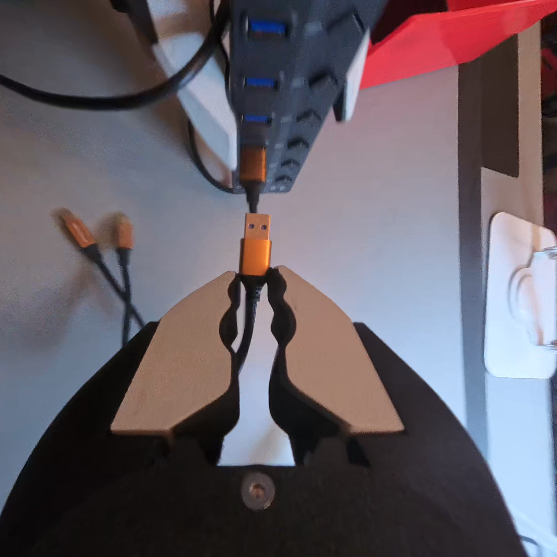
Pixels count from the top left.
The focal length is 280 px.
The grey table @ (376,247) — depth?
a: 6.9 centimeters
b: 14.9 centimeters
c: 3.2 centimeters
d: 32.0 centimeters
d

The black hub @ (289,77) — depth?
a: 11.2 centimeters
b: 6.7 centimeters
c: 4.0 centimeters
a

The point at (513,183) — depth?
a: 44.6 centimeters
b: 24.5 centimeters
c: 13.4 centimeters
a

